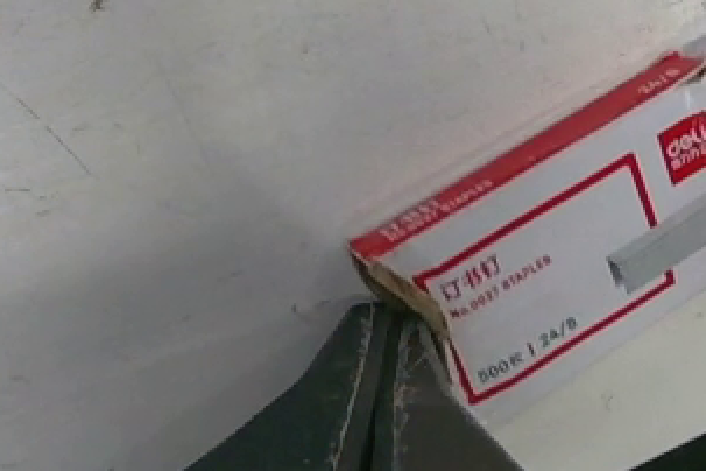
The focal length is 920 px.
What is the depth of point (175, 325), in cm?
13.8
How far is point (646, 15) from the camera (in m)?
0.156
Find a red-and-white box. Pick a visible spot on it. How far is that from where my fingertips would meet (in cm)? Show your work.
Where the fingertips would meet: at (386, 335), depth ≈ 14.9 cm
Red-and-white box: at (544, 259), depth ≈ 14.9 cm
Ahead = object depth - fingertip depth = 14.9 - 14.9 = 0.0 cm
Right of the fingertips ≈ 2.6 cm
Down from the fingertips ≈ -1.2 cm
Straight-line distance = sqrt(ahead^2 + right^2 + down^2) = sqrt(0.0^2 + 2.6^2 + (-1.2)^2) = 2.9 cm
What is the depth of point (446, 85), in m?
0.145
